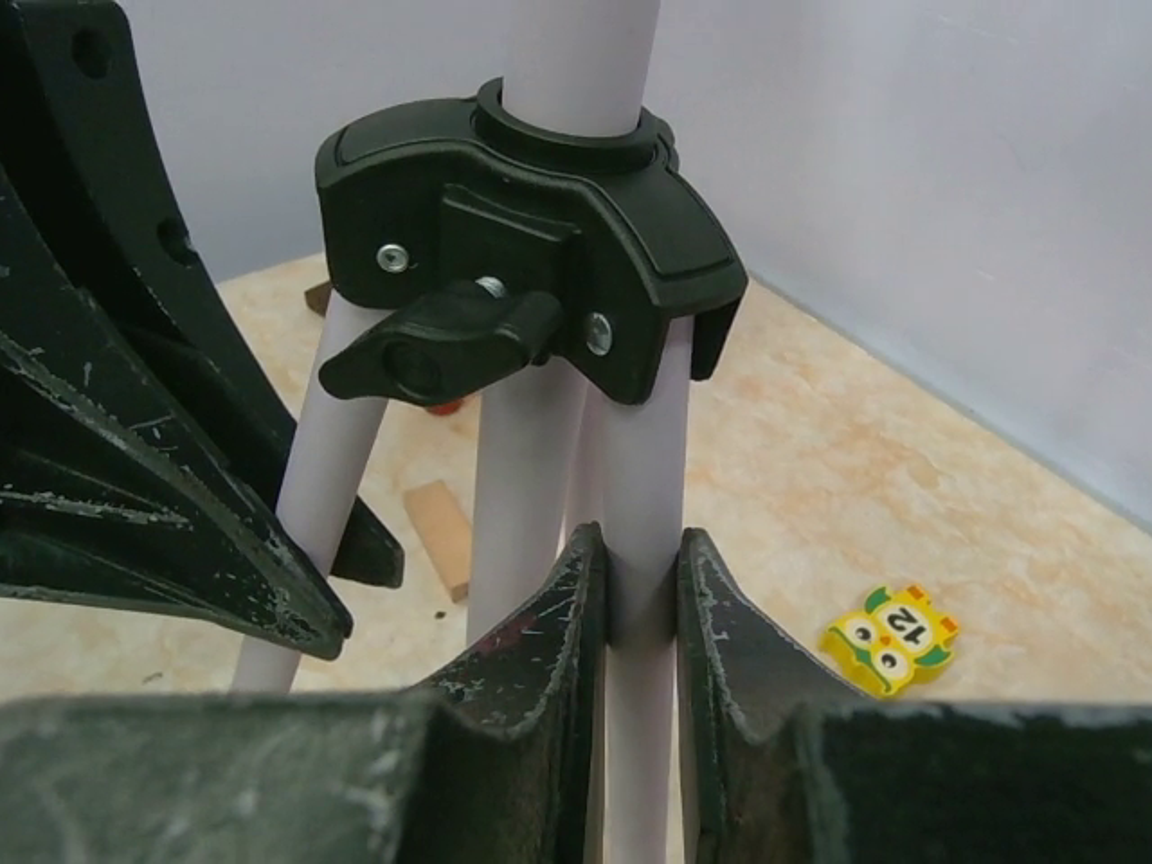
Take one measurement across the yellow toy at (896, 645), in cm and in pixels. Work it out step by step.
Actual span ≈ 4.7 cm
Endpoints: (865, 609), (926, 680)
Apparent span = √((926 − 865)² + (680 − 609)²) = 94 px
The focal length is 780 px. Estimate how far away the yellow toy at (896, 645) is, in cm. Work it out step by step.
Depth = focal length × actual span / apparent span = 780 × 4.7 / 94 = 39.0 cm
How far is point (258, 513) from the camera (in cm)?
14.3
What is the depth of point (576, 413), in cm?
13.5
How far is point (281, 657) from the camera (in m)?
0.166
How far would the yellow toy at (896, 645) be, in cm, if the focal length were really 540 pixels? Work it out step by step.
Depth = focal length × actual span / apparent span = 540 × 4.7 / 94 = 27.0 cm
